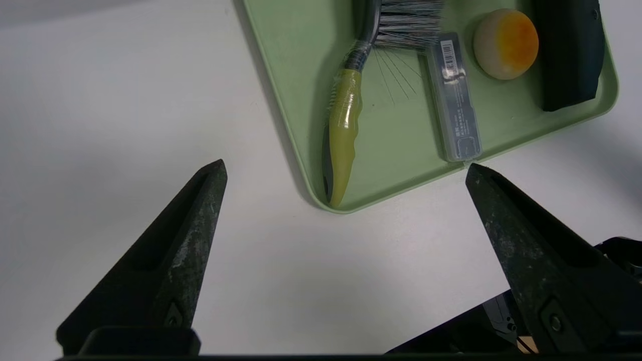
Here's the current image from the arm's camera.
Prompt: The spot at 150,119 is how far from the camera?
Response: Looks like 10.5 inches.

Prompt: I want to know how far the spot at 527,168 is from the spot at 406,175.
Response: approx 5.8 inches

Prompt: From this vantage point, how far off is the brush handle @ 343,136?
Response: The depth is 10.7 inches.

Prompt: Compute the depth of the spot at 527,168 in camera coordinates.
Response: The depth is 13.7 inches.

